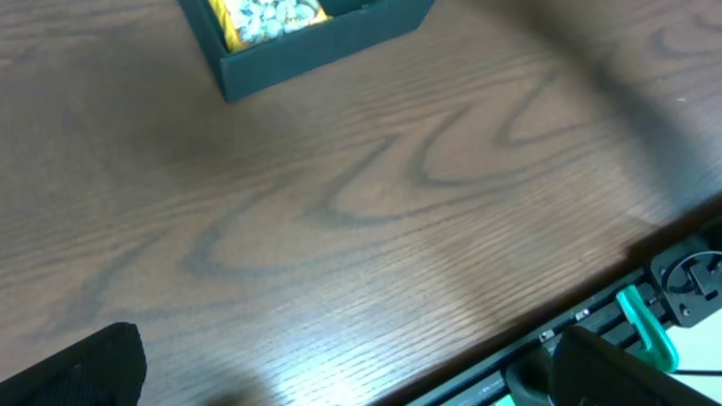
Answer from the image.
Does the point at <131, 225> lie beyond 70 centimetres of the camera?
no

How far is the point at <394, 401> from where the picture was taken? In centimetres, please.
37.8

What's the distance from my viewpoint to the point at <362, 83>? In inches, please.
16.6

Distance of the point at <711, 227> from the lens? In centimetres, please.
45.0

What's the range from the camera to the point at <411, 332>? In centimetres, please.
39.1

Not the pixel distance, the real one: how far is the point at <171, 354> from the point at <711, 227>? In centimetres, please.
51.4

